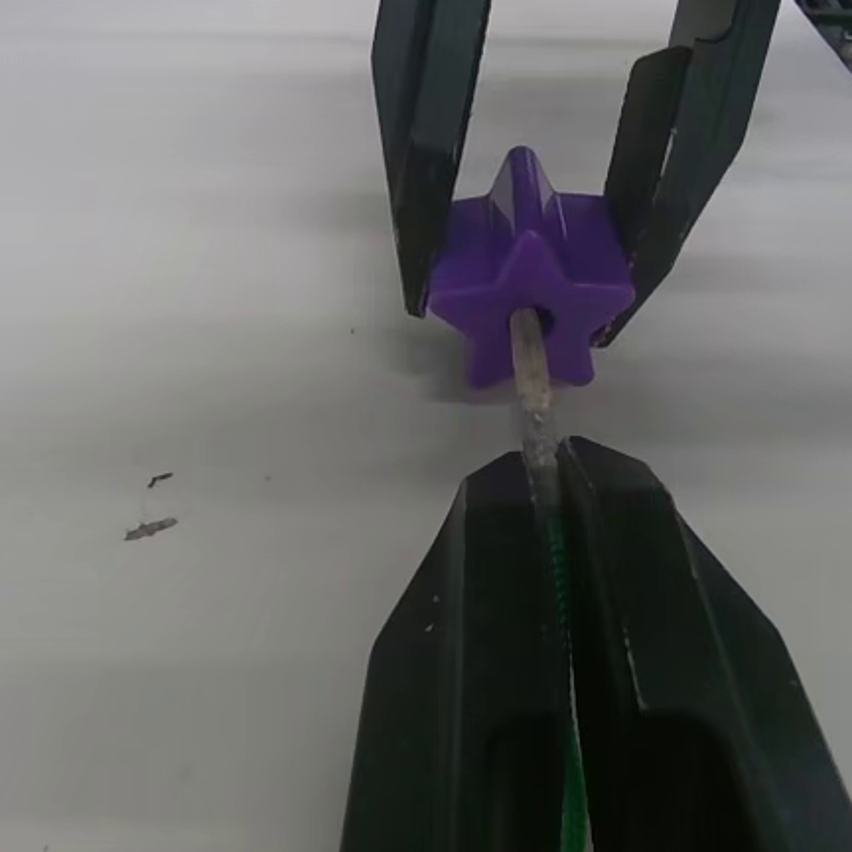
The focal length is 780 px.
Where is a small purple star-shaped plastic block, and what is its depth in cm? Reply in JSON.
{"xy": [527, 245], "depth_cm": 11.7}
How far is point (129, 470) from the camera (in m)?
0.125
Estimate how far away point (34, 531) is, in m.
0.117
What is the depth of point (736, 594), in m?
0.069
